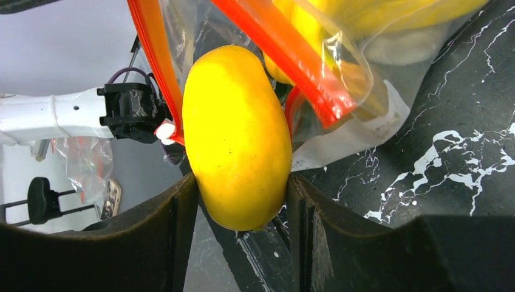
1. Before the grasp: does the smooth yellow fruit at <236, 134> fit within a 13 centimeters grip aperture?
yes
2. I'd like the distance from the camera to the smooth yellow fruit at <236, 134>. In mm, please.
122 millimeters
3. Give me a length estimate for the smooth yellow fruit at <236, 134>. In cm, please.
9.4 centimeters
